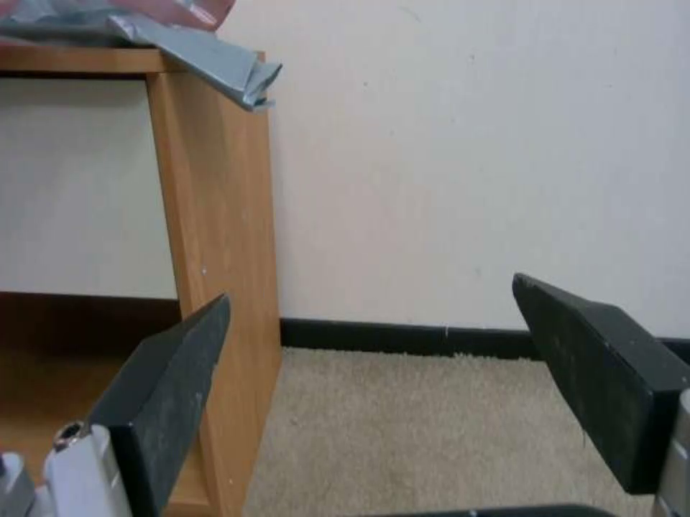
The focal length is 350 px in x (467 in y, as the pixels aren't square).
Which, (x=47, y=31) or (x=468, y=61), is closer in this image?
(x=47, y=31)

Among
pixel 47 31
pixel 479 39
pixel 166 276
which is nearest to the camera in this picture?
pixel 47 31

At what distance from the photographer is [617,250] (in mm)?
737

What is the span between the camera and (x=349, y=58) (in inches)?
24.76

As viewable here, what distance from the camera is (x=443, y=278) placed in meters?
0.765

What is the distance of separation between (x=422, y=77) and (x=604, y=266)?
0.504 m

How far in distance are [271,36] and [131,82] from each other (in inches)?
15.02

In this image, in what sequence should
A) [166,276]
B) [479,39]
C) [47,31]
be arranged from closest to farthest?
1. [47,31]
2. [166,276]
3. [479,39]

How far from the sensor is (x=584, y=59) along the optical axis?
2.053 ft

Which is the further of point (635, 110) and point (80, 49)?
point (635, 110)

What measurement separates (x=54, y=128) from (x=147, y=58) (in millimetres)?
104

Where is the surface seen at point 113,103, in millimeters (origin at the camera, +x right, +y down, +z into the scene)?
(-198, -98, 296)

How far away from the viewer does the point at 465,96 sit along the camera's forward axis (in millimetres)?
647

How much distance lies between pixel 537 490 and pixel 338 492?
0.312m

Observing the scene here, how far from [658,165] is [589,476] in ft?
1.546

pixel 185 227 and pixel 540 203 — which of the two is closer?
pixel 185 227

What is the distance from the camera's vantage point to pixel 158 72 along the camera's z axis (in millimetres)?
287

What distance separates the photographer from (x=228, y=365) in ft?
1.446

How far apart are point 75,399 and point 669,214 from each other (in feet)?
3.689

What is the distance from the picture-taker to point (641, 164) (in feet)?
2.232

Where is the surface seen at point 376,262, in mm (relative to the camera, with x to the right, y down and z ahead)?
(66, 9, 754)

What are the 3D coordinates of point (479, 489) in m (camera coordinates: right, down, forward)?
(0.208, 0.272, 0.540)

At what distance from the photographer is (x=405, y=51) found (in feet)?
2.051
